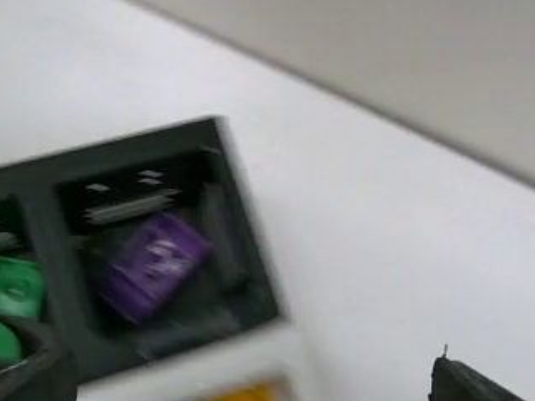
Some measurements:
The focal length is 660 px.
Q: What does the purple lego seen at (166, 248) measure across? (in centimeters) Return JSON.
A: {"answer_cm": 3.7}
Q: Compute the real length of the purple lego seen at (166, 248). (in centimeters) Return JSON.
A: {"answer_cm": 6.3}
